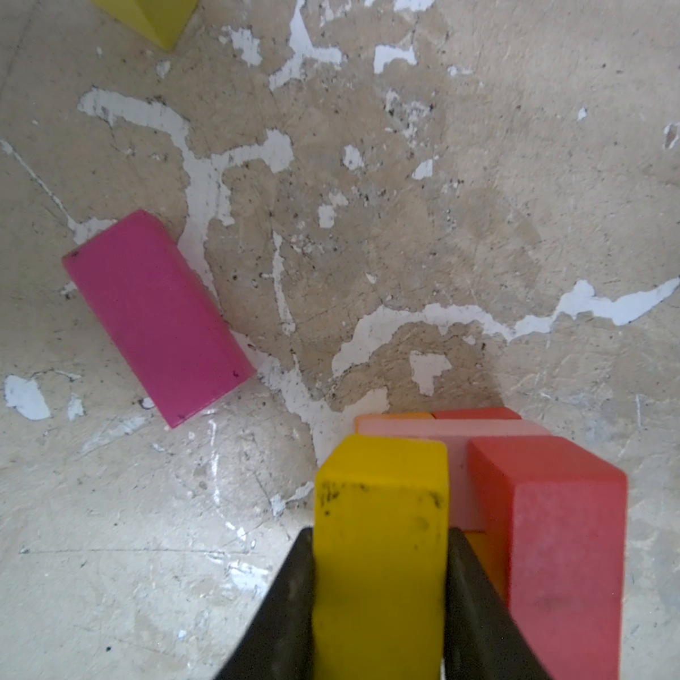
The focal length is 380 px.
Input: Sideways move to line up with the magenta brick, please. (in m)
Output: 0.068m left
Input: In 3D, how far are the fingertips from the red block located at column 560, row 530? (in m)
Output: 0.044m
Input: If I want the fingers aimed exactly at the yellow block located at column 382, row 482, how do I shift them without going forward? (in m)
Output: 0.001m right, 0.029m up
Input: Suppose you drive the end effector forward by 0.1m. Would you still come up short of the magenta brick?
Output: no
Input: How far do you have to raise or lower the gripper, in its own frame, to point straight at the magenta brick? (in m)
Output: 0.039m up
